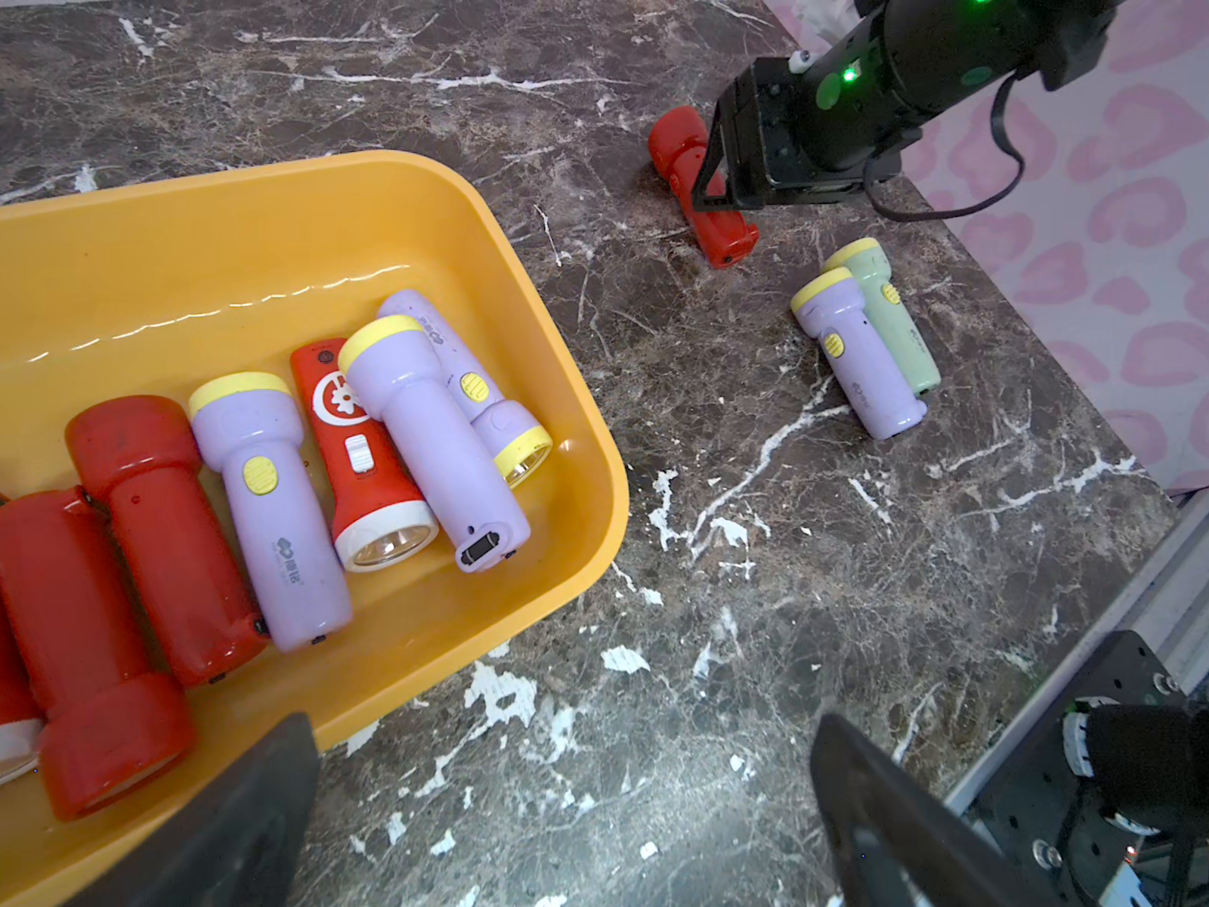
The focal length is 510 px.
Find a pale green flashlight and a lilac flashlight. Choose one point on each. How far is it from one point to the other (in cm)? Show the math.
Pale green flashlight: at (888, 321), depth ~ 37.4 cm
Lilac flashlight: at (853, 361), depth ~ 36.5 cm
Offset across the image ~ 4.3 cm
Depth offset = 37.4 - 36.5 = 0.9 cm
Straight-line distance = sqrt(offset across the image**2 + depth offset**2) = sqrt(4.3**2 + 0.9**2) = 4.4 cm
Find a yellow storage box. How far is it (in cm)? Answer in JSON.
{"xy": [168, 189], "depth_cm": 23.7}
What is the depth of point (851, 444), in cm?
37.3
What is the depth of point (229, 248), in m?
0.27
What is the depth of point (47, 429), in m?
0.25
